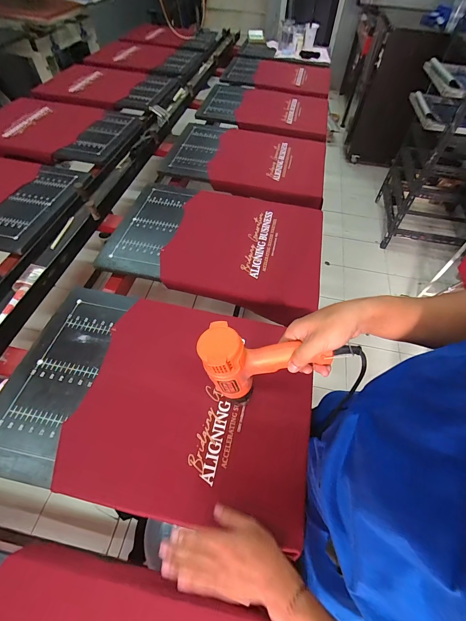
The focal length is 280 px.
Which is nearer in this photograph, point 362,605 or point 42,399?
point 362,605

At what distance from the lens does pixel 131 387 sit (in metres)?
0.577

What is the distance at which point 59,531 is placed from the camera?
1135mm

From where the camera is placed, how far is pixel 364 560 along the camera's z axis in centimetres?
28.8

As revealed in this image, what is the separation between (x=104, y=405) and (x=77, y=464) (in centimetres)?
10.5

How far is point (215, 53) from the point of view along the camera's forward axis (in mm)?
1877

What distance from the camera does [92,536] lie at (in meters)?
1.134

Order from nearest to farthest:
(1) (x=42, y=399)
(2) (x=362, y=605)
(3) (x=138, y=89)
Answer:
(2) (x=362, y=605), (1) (x=42, y=399), (3) (x=138, y=89)

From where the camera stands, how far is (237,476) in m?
0.490

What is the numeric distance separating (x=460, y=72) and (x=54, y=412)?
2.765 m

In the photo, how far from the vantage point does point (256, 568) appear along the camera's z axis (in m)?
0.380

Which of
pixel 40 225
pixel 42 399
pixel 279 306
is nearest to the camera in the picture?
pixel 42 399

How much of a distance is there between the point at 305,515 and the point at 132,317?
507mm

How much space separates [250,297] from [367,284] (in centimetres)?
158.2

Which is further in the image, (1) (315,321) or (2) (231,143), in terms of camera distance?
(2) (231,143)

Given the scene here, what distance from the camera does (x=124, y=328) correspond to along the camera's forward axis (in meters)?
0.635

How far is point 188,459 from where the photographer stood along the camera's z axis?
0.504 meters

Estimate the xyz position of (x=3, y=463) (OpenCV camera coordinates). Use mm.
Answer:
(-397, 265, 498)

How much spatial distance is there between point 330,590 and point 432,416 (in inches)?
12.21

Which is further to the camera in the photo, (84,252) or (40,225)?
(84,252)

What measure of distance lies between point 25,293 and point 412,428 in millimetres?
786

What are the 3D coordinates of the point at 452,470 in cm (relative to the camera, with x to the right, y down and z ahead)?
(17.8, 13.0, 22.5)

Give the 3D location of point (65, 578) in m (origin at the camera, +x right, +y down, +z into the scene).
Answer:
(-0.234, 0.376, 0.400)
